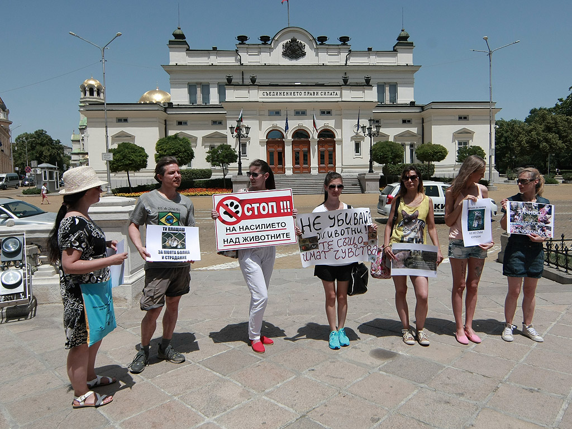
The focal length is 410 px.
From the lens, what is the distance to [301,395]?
3.46 m

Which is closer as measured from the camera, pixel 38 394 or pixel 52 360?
pixel 38 394

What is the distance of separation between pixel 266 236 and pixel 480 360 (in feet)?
8.22

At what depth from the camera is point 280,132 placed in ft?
134

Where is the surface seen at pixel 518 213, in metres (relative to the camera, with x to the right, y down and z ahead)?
(2.64, -0.01, 4.67)

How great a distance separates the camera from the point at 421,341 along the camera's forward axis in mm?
4477

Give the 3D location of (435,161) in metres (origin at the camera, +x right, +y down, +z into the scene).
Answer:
(15.14, -5.35, 41.56)

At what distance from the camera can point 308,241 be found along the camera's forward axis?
15.2 feet

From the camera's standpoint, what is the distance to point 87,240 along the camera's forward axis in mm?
3203

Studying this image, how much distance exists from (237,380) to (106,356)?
5.09 ft

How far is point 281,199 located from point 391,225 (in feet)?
4.20

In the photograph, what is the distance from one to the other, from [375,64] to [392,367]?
51.2m

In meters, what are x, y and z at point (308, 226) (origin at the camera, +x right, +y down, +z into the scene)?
(0.26, 0.14, 4.67)

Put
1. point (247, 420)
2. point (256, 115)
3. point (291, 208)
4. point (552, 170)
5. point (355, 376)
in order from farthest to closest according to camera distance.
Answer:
point (552, 170)
point (256, 115)
point (291, 208)
point (355, 376)
point (247, 420)

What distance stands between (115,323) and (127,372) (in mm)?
735

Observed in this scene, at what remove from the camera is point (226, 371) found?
3918 mm

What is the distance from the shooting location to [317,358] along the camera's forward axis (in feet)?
13.7

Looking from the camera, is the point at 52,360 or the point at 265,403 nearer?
the point at 265,403

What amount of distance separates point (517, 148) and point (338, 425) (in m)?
55.2

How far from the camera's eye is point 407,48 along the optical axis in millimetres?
50750

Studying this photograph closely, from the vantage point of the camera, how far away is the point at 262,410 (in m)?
3.23

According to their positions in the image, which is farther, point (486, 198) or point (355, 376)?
point (486, 198)

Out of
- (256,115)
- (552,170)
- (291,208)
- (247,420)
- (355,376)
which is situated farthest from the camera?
(552,170)
